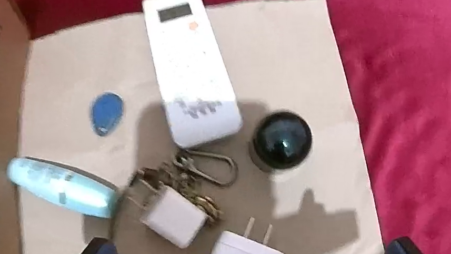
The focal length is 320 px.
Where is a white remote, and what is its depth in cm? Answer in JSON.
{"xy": [189, 74], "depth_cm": 21.5}
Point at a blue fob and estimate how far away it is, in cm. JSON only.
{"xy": [107, 114], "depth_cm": 21.8}
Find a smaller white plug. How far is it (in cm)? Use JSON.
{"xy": [176, 217], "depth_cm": 18.1}
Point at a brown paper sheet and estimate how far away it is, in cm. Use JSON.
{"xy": [302, 55], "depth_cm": 24.7}
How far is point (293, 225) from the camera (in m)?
0.210
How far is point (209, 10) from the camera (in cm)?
25.2
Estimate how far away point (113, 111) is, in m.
0.220
